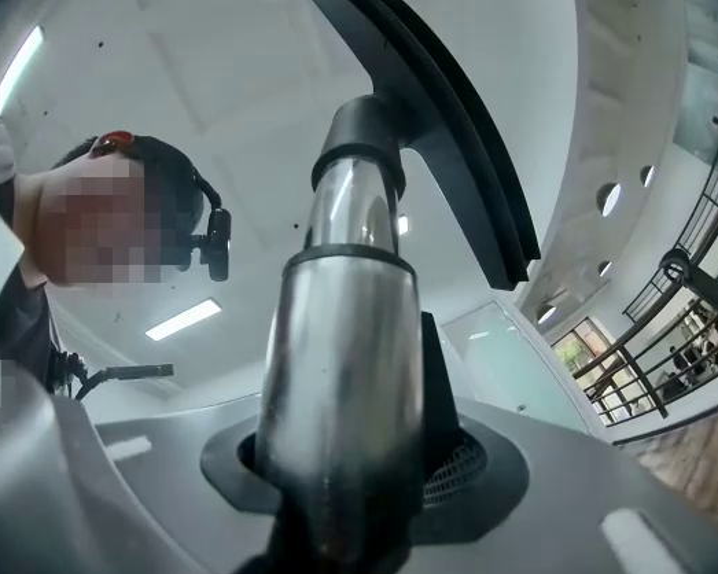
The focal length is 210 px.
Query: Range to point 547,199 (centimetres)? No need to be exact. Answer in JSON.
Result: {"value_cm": 129}
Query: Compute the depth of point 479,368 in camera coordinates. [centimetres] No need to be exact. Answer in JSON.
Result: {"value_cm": 195}
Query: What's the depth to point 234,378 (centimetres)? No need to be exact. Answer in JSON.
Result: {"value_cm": 261}
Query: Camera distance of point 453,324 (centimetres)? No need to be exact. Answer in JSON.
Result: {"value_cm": 238}
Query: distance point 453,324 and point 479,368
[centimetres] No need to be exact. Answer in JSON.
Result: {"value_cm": 62}
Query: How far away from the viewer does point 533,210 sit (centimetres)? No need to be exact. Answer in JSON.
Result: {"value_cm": 149}
